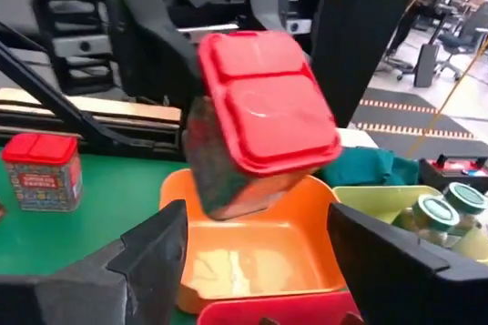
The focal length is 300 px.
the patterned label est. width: 6.0 centimeters
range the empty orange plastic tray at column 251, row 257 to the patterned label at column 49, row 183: 24.5 centimeters
